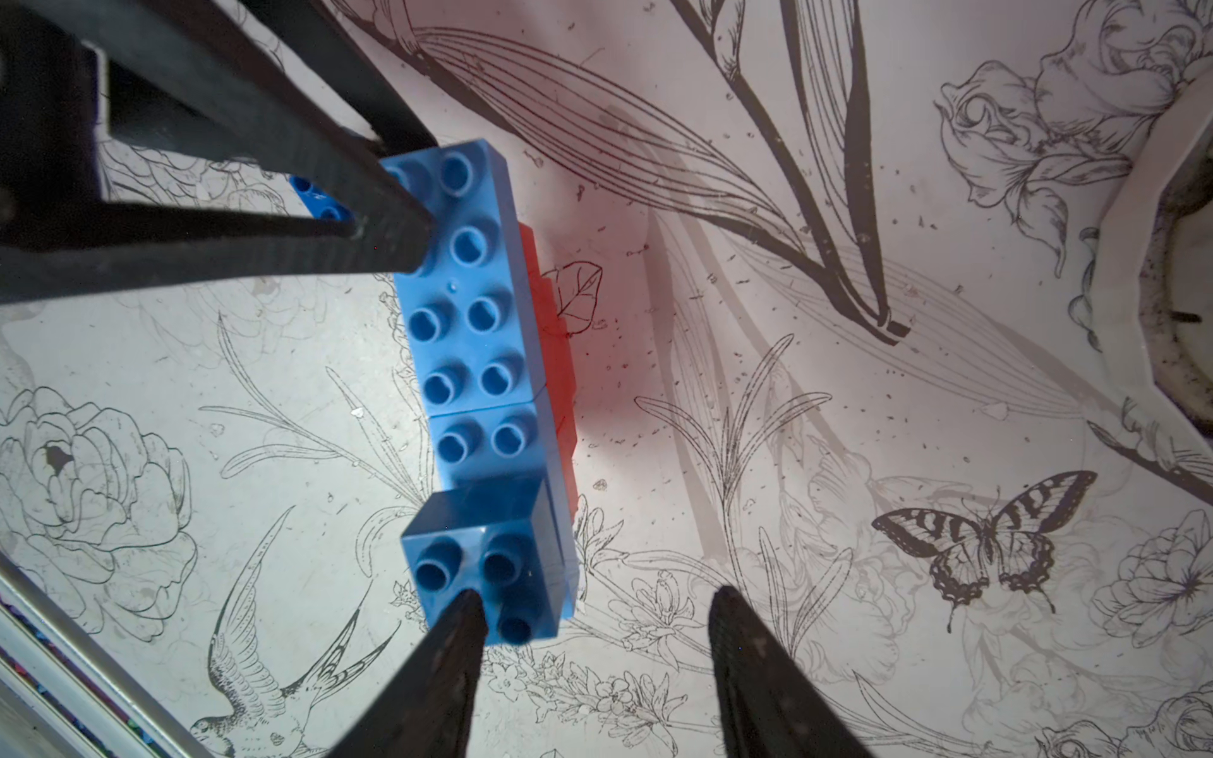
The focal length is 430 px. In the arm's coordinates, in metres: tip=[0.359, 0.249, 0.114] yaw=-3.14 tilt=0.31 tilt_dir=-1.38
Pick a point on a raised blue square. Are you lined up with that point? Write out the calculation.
Raised blue square: pixel (485, 557)
Going straight down, the gripper lands at: (613, 449)
Error right in the image ≈ -0.026 m
Error up in the image ≈ 0.011 m (measured parallel to the ground, though from here the point appears below the landing spot)
Image right, in the arm's axes = (cos(yaw), sin(yaw)) = (cos(-3.14), sin(-3.14)) = (-1.000, -0.002)
Image up, in the arm's axes = (-sin(yaw), cos(yaw)) = (0.002, -1.000)
Move = error right * image right + error up * image up = -0.026 * (-1.000, -0.002) + 0.011 * (0.002, -1.000) = (0.026, -0.011) m
Goal = tip + move = (0.359, 0.249) + (0.026, -0.011) = (0.385, 0.238) m
Distance to move = sqrt(0.026^2 + (-0.011)^2) = 0.028 m
Lined up (within 0.02 m)? 0.028 >= 0.02, so no
